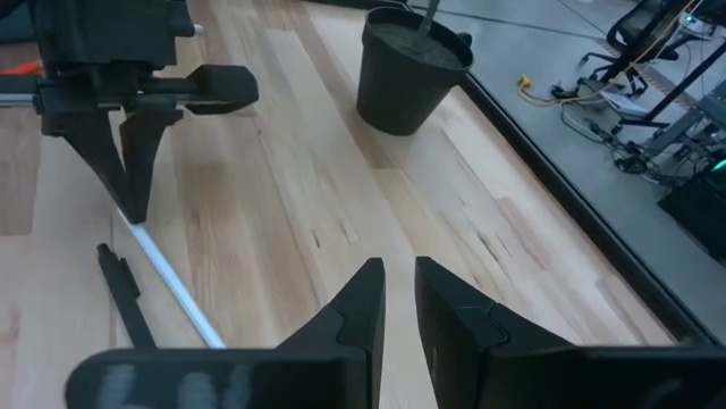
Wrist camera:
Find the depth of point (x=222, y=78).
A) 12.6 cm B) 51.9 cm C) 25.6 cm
C
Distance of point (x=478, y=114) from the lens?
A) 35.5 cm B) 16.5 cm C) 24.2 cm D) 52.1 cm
D
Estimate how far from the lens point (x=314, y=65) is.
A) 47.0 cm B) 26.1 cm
A
